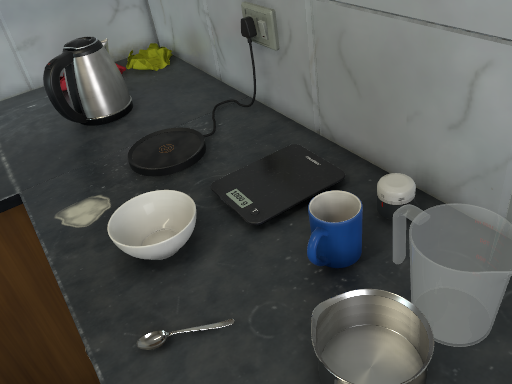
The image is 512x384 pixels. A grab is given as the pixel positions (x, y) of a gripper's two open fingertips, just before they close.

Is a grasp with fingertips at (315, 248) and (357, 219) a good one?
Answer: No

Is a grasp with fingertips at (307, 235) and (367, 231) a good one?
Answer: Yes

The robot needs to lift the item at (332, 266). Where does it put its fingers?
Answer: [[305, 228], [366, 227]]

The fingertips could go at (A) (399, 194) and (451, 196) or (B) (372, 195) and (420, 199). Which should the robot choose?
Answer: B

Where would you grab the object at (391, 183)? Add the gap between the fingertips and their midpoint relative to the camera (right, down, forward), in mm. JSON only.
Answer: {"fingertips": [[370, 196], [421, 197]], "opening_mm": 82, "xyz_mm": [236, 8, 808]}

